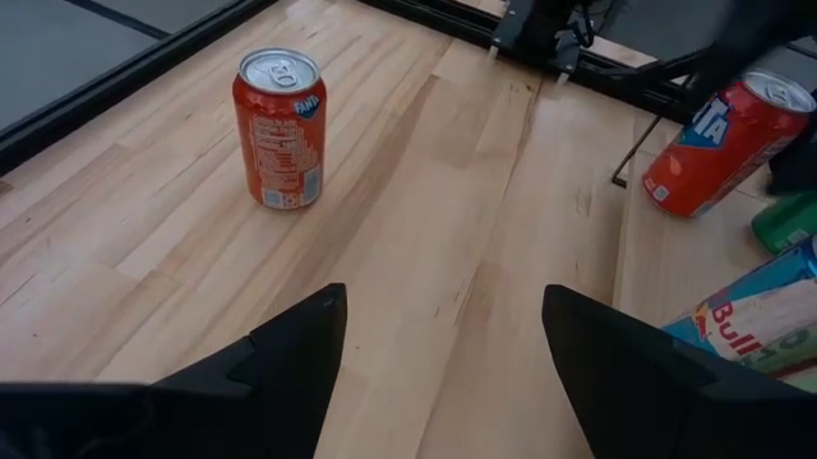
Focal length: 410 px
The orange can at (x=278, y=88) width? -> Somewhere near 2.4 inches.
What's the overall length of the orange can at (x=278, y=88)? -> It's 4.9 inches long.
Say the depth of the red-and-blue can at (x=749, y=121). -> About 12.0 inches.
